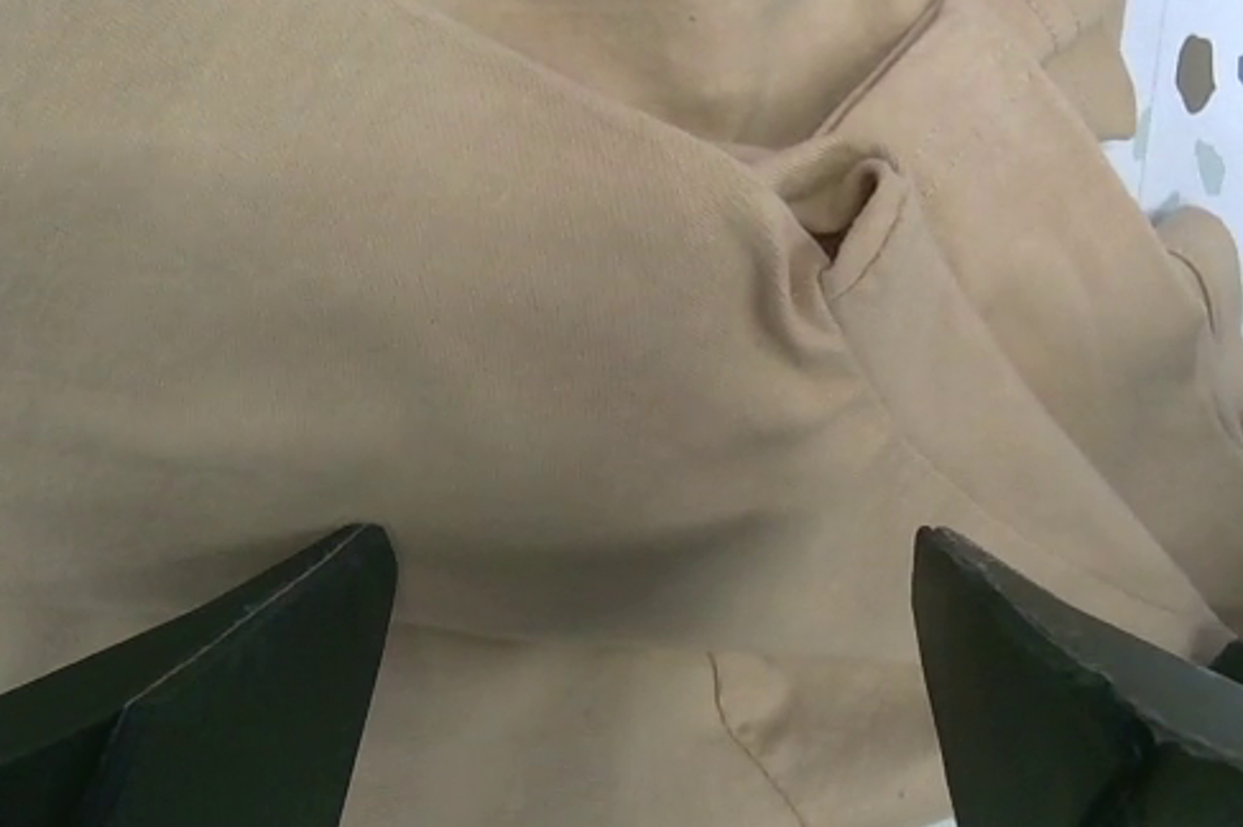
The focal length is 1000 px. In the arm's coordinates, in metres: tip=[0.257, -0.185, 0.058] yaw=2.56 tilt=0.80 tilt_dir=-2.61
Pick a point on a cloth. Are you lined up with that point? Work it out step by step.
Cloth: at (565, 174)
Where the gripper would land, going straight down: (628, 535)
Error right in the image ≈ -0.012 m
Error up in the image ≈ 0.054 m
Image right, in the arm's axes = (cos(yaw), sin(yaw)) = (cos(2.56), sin(2.56)) = (-0.836, 0.549)
Image up, in the arm's axes = (-sin(yaw), cos(yaw)) = (-0.549, -0.836)
Move = error right × image right + error up × image up = -0.012 × (-0.836, 0.549) + 0.054 × (-0.549, -0.836) = (-0.020, -0.052) m
Target = tip + move = (0.257, -0.185) + (-0.020, -0.052) = (0.237, -0.237) m
Distance to move = √((-0.020)² + (-0.052)²) = 0.056 m
Lined up (within 0.02 m)? 0.056 ≥ 0.02, so no
